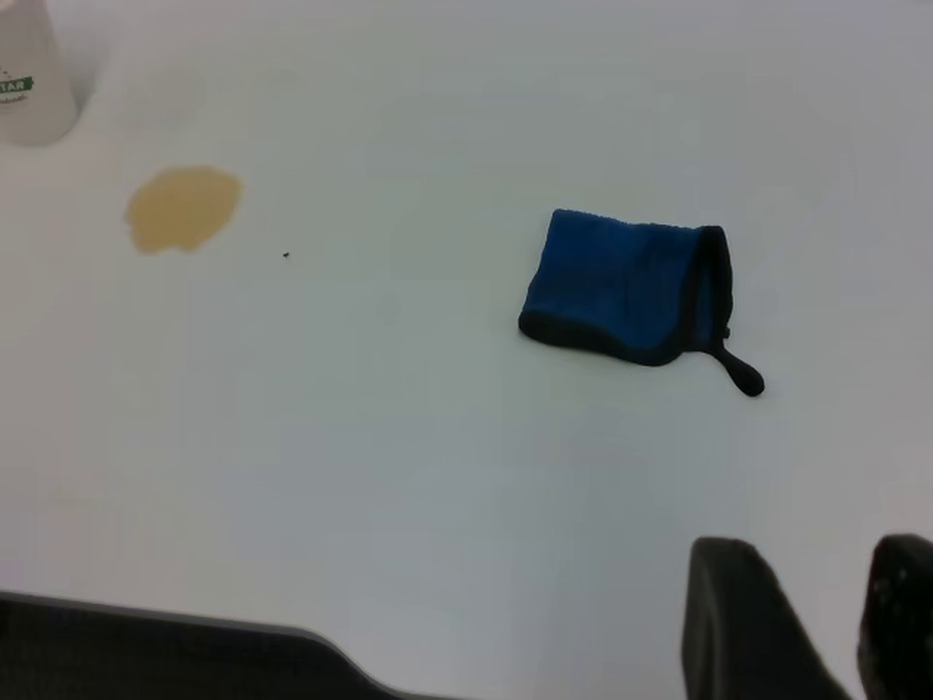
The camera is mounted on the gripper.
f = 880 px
Q1. If sunlight bounced off a mirror at the blue rag and landed on the tea stain, which way in the frame would the reflected light travel, right or left?
A1. left

Q2. If I'm looking into the lens and want the blue rag moved next to the tea stain, do I move it to my right or left?
A2. right

